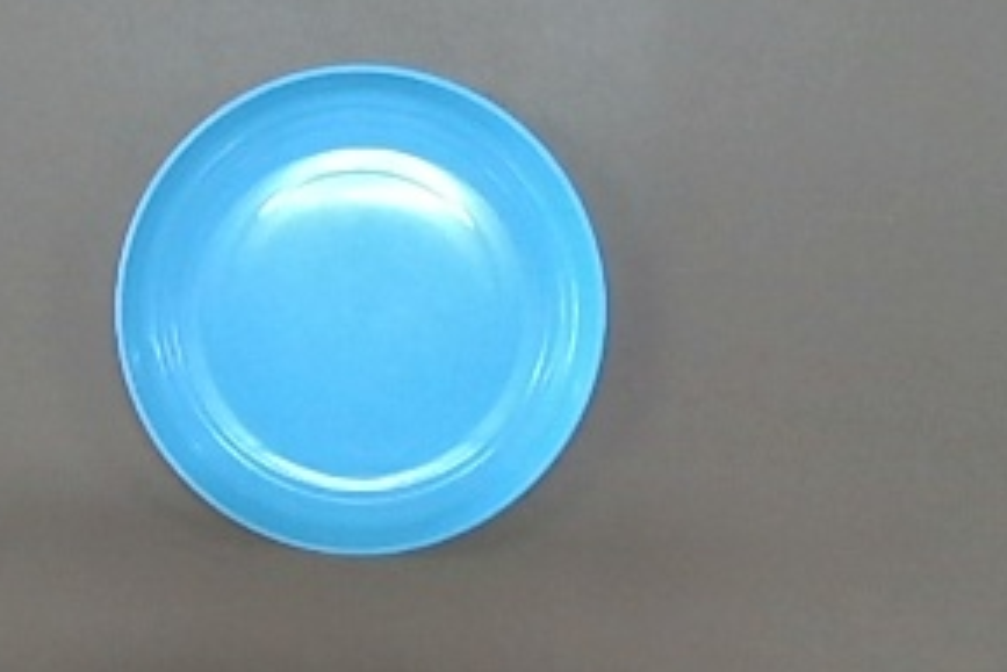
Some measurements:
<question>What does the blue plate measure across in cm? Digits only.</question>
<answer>19.7</answer>
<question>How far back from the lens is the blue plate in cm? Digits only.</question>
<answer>56.1</answer>
